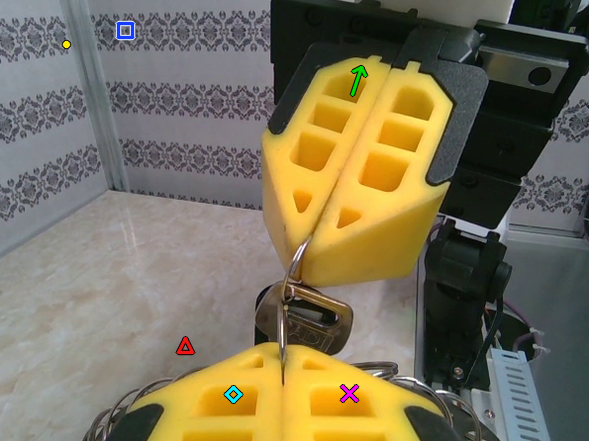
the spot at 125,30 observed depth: 79.2 cm
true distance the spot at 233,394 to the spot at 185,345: 46.0 cm
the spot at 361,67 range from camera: 11.6 cm
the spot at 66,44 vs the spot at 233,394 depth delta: 72.0 cm
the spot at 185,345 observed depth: 49.5 cm
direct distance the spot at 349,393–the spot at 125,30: 91.1 cm
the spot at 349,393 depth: 7.3 cm
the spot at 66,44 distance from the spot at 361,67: 90.0 cm
